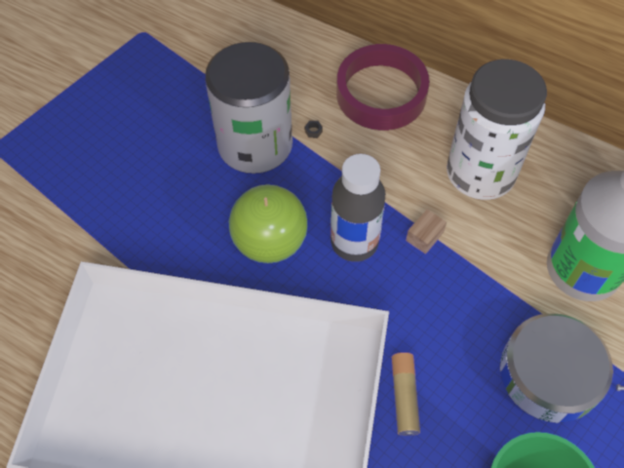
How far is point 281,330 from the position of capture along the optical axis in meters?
0.68

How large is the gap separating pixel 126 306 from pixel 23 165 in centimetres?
19.3

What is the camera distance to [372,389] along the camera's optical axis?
2.143 ft

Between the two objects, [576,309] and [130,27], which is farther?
[130,27]

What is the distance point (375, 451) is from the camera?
631 mm

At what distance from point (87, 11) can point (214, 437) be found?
504mm

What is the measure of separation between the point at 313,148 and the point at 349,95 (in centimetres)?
6.5

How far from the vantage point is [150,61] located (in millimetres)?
832

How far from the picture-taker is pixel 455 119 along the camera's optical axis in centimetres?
79.5

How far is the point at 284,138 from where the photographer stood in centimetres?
73.6

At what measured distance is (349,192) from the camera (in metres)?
0.63

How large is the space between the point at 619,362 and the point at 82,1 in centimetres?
67.1

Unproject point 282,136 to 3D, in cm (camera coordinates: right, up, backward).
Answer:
(-2.8, 9.0, -72.9)

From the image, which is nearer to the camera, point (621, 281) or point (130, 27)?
point (621, 281)

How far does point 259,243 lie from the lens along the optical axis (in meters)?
0.67

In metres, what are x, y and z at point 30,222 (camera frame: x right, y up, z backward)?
(-0.265, 0.011, -0.737)

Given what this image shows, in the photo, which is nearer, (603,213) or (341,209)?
(603,213)

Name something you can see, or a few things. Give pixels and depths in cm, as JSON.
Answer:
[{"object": "bottle", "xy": [357, 209], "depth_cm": 64.0}]
